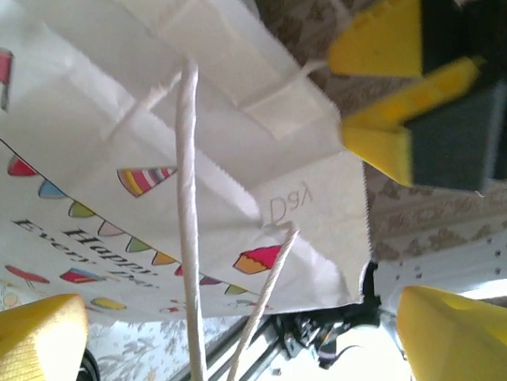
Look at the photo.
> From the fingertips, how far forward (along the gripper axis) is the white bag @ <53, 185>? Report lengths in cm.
6.1
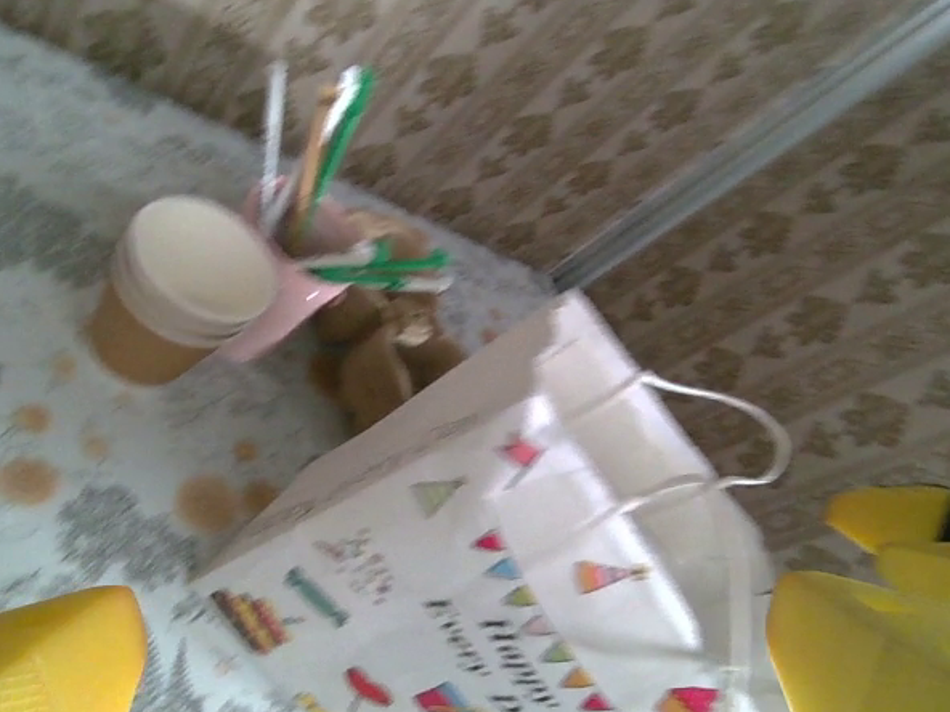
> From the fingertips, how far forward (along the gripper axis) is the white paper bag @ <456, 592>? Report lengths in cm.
14.3
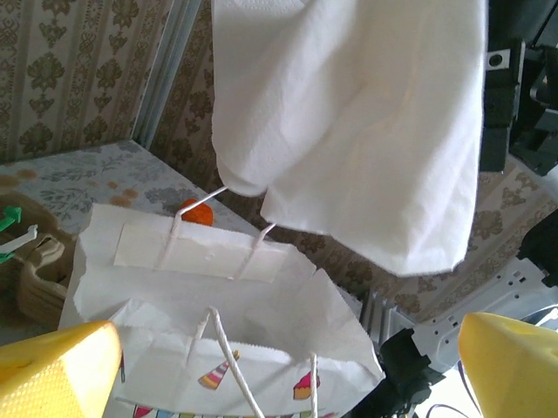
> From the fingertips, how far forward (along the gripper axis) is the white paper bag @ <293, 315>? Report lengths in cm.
18.9
